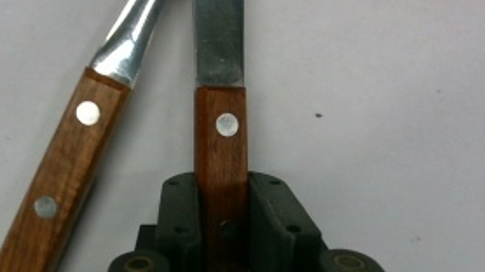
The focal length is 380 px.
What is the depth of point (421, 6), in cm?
10.7
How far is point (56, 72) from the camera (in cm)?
10.9
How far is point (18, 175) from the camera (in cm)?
11.1
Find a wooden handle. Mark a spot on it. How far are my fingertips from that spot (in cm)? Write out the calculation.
Where the fingertips would meet: pixel (222, 203), depth ≈ 11.4 cm
Wooden handle: pixel (32, 250), depth ≈ 10.4 cm
Ahead = object depth − fingertip depth = 10.4 − 11.4 = -1.0 cm
Right of the fingertips ≈ -5.3 cm
Down from the fingertips ≈ 1.2 cm
Straight-line distance = √(ahead² + right² + down²) = √((-1.0)² + (-5.3)² + 1.2²) = 5.5 cm
